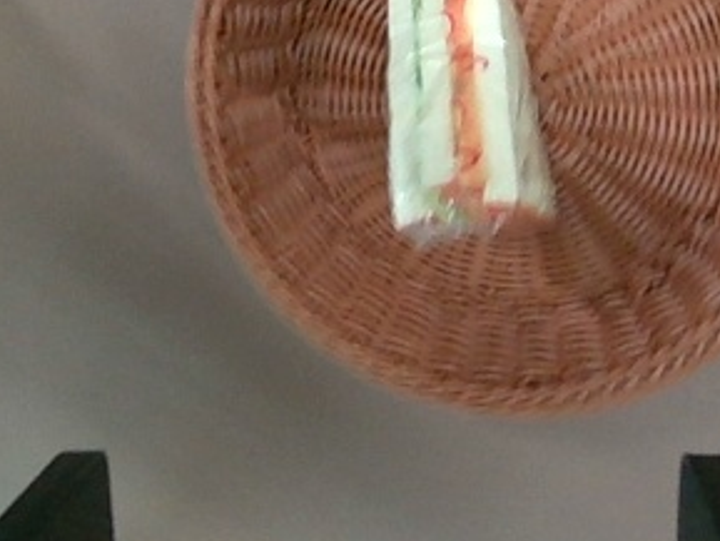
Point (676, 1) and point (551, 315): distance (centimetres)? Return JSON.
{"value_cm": 16.5}

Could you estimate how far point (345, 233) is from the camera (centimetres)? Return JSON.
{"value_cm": 49.9}

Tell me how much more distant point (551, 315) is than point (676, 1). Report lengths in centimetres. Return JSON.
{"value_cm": 6.4}

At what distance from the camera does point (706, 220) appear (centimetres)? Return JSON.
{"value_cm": 44.8}

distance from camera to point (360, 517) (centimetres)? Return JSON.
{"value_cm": 57.2}

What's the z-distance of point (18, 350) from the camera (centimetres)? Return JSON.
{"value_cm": 58.9}

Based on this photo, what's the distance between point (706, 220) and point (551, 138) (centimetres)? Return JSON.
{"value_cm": 8.4}

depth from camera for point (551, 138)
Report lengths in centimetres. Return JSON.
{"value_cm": 45.1}

